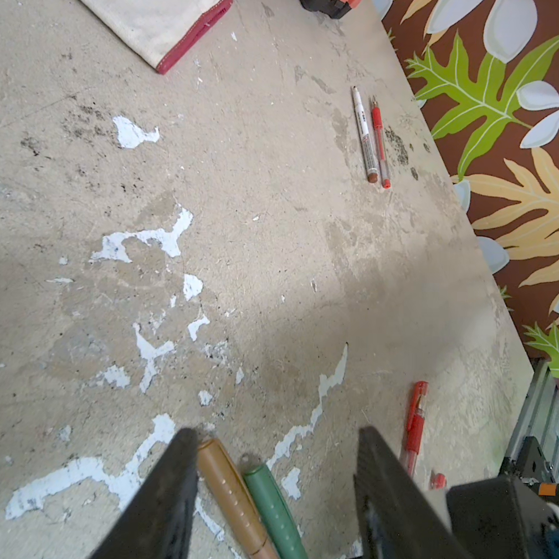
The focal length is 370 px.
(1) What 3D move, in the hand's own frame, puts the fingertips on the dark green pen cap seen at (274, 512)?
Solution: Left 0.1 in, then down 5.0 in, then forward 2.2 in
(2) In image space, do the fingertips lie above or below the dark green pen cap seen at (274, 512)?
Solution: Above
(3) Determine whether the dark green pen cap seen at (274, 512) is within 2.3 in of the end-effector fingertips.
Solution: No
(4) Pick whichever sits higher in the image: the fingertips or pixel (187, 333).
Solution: Pixel (187, 333)
